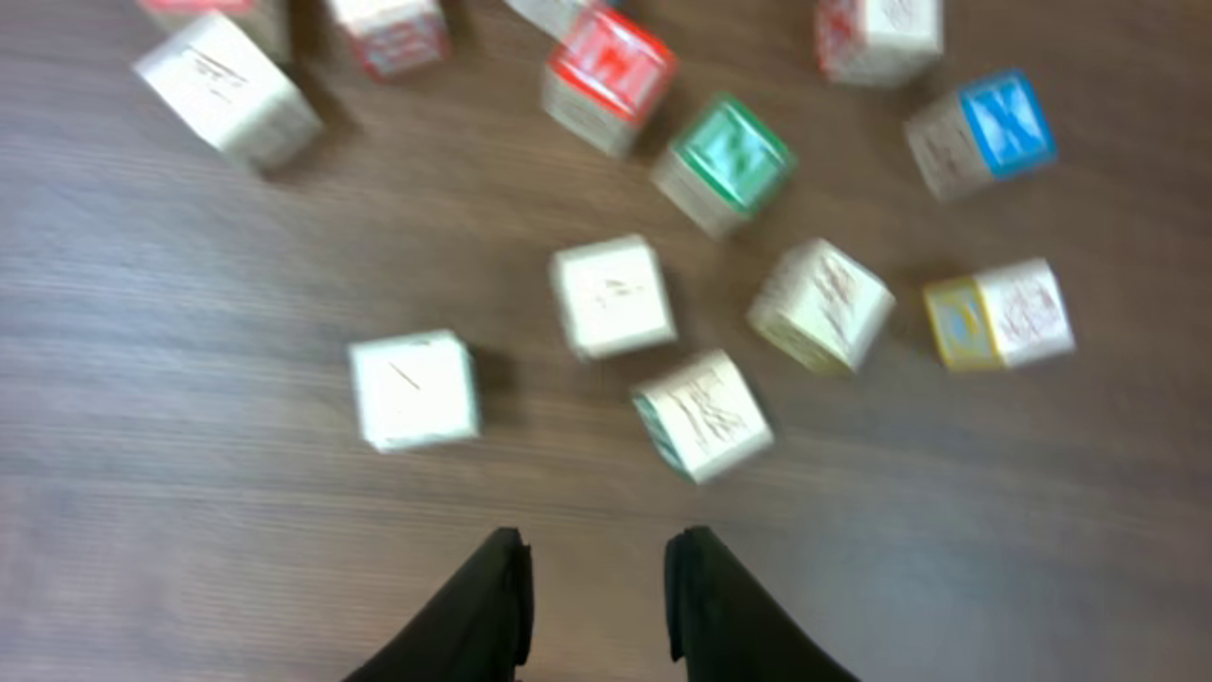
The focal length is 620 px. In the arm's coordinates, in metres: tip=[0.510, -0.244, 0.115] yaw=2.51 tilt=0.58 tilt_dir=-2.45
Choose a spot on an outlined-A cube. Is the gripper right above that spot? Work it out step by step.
Outlined-A cube: at (726, 163)
Spot straight below the gripper: (548, 472)
Offset right in the picture ≈ 0.055 m
Offset up in the picture ≈ 0.103 m
Picture right, in the arm's axes = (cos(yaw), sin(yaw)) = (cos(2.51), sin(2.51)) = (-0.807, 0.590)
Picture up, in the arm's axes = (-sin(yaw), cos(yaw)) = (-0.590, -0.807)
Move = offset right × picture right + offset up × picture up = 0.055 × (-0.807, 0.590) + 0.103 × (-0.590, -0.807) = (-0.105, -0.051) m
Target = tip + move = (0.510, -0.244) + (-0.105, -0.051) = (0.405, -0.295) m
Length of the move = √((-0.105)² + (-0.051)²) = 0.117 m
Lined up (within 0.02 m)? 0.117 ≥ 0.02, so no
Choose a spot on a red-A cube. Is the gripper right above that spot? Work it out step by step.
Red-A cube: at (612, 67)
Spot straight below the gripper: (548, 472)
Offset right in the picture ≈ 0.016 m
Offset up in the picture ≈ 0.132 m
Picture right, in the arm's axes = (cos(yaw), sin(yaw)) = (cos(2.51), sin(2.51)) = (-0.807, 0.590)
Picture up, in the arm's axes = (-sin(yaw), cos(yaw)) = (-0.590, -0.807)
Move = offset right × picture right + offset up × picture up = 0.016 × (-0.807, 0.590) + 0.132 × (-0.590, -0.807) = (-0.091, -0.097) m
Target = tip + move = (0.510, -0.244) + (-0.091, -0.097) = (0.419, -0.341) m
Length of the move = √((-0.091)² + (-0.097)²) = 0.133 m
Lined up (within 0.02 m)? 0.133 ≥ 0.02, so no
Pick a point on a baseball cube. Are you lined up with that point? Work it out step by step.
Baseball cube: at (998, 321)
Spot straight below the gripper: (548, 472)
Offset right in the picture ≈ 0.156 m
Offset up in the picture ≈ 0.054 m
Picture right, in the arm's axes = (cos(yaw), sin(yaw)) = (cos(2.51), sin(2.51)) = (-0.807, 0.590)
Picture up, in the arm's axes = (-sin(yaw), cos(yaw)) = (-0.590, -0.807)
Move = offset right × picture right + offset up × picture up = 0.156 × (-0.807, 0.590) + 0.054 × (-0.590, -0.807) = (-0.158, 0.048) m
Target = tip + move = (0.510, -0.244) + (-0.158, 0.048) = (0.352, -0.196) m
Length of the move = √((-0.158)² + 0.048²) = 0.165 m
Lined up (within 0.02 m)? 0.165 ≥ 0.02, so no
